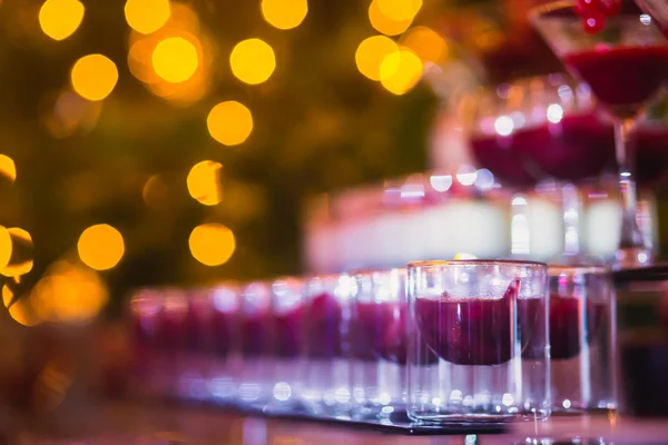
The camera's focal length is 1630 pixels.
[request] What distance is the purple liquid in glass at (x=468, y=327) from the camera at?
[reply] 70.0 centimetres.
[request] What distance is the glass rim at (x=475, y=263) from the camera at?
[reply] 70.0 centimetres.
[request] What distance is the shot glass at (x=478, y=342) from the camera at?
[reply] 69.9 centimetres.
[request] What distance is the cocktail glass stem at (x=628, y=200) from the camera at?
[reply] 78.2 centimetres.
